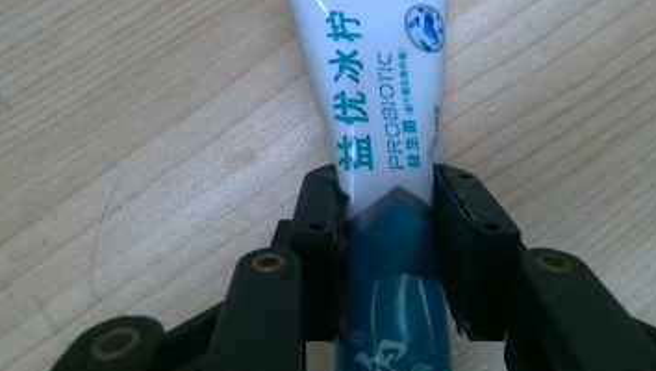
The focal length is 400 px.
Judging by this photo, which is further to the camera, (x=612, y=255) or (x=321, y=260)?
(x=612, y=255)

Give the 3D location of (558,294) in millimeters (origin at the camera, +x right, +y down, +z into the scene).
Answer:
(36, 17, 61)

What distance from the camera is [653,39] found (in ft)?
0.352

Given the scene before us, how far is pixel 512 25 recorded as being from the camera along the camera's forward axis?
0.363 feet

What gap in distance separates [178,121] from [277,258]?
0.066 m

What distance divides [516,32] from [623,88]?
34 mm

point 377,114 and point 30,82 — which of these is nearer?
point 377,114

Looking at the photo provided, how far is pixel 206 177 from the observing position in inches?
4.68

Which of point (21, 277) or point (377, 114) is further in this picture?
point (21, 277)

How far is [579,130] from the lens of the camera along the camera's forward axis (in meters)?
0.110

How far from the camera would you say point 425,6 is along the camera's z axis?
0.288ft

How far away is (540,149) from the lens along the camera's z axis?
111 millimetres

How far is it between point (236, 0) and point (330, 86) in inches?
2.01

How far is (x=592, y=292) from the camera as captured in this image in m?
0.061

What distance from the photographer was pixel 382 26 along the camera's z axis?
0.285 ft

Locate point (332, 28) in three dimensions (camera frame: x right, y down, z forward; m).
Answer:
(0.001, -0.034, 0.087)

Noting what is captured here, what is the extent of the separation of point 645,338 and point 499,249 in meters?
0.024

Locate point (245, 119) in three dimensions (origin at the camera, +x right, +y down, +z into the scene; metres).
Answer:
(-0.024, -0.019, 0.117)

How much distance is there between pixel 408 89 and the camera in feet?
0.285

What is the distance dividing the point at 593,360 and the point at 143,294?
0.114 m

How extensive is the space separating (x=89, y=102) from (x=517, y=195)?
128 mm
